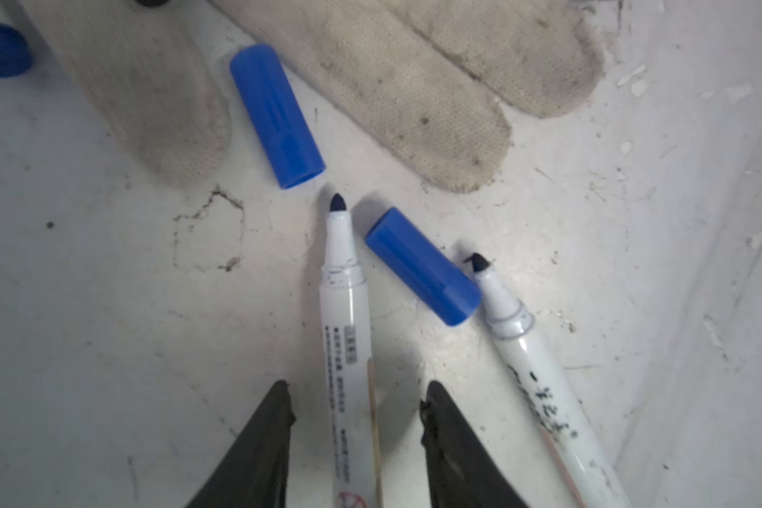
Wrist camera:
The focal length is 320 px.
The lateral shift required before the jaws line up with the pen is 0.4 cm left.
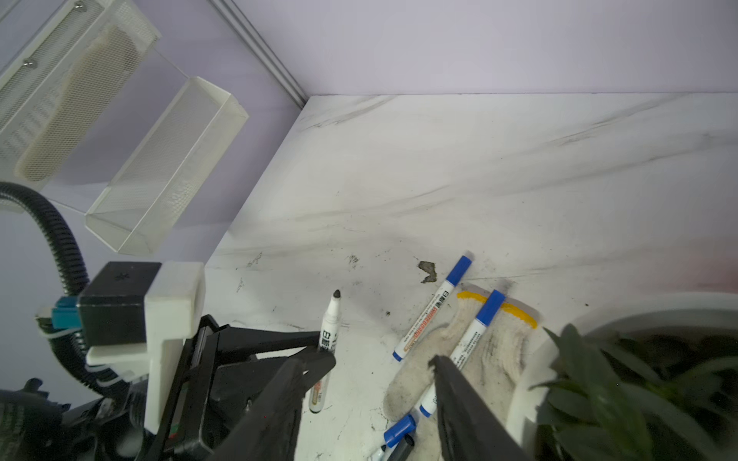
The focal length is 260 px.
The lateral shift required before the jaws line up with the loose blue cap at (399, 431) is 3.8 cm right.
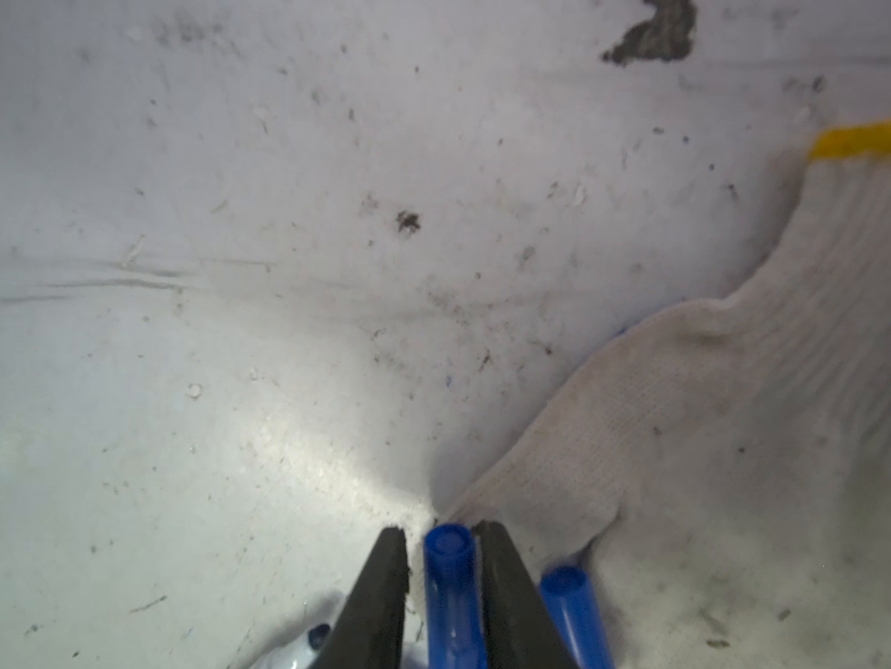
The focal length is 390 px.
The lateral shift required before the jaws line up with the blue pen cap at (449, 587) is 0.3 cm right.
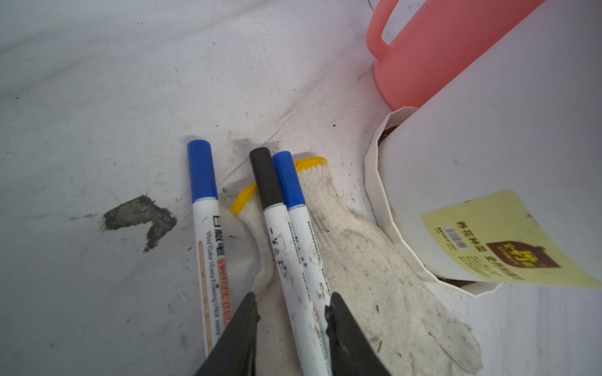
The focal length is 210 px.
The lateral shift required before the jaws line up with the blue-capped pen at (311, 256) is 1.0 cm right.
